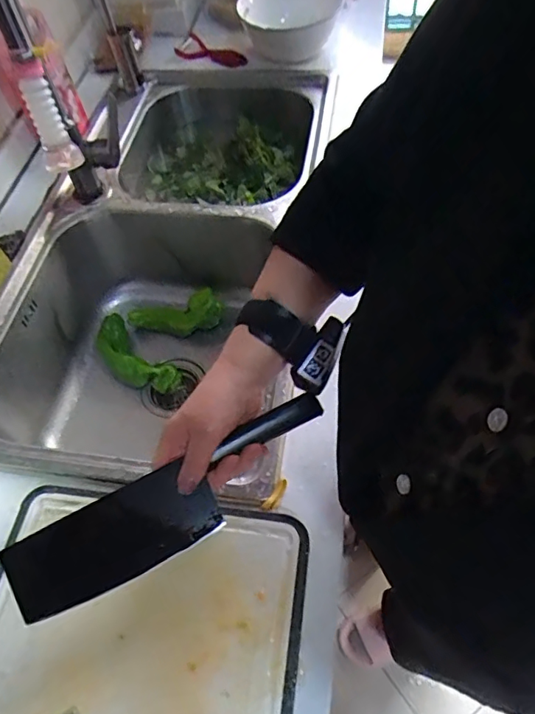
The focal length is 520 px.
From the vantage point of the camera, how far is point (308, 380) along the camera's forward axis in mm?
466

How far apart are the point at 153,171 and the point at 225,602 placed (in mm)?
786

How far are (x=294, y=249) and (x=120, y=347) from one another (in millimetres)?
467

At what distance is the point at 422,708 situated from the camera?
111.0 centimetres

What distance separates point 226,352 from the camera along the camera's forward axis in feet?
1.53

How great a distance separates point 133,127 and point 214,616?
83.9 cm

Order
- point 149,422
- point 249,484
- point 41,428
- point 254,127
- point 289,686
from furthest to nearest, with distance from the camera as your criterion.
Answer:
point 254,127, point 149,422, point 41,428, point 249,484, point 289,686

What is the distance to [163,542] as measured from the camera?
45.2 cm

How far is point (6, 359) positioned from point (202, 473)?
1.331ft

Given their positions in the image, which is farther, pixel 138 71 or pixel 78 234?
pixel 138 71

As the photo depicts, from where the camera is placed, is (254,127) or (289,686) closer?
(289,686)

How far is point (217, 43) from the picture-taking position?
1.06 m

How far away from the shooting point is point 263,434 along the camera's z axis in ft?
1.59

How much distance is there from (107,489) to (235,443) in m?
0.17

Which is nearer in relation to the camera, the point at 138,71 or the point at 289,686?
the point at 289,686

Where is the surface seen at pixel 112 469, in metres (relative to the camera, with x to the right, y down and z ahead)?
(-0.172, 0.125, 0.575)

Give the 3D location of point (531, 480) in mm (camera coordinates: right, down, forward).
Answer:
(120, 56, 234)

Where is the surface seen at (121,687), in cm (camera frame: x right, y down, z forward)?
(-12.5, 28.2, 44.1)

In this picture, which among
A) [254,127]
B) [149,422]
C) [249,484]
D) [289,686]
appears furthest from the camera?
[254,127]

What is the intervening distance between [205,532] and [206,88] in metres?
0.87

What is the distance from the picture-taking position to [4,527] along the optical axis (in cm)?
54.4

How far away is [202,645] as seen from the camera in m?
0.45

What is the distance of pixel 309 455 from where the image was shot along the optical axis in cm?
55.8
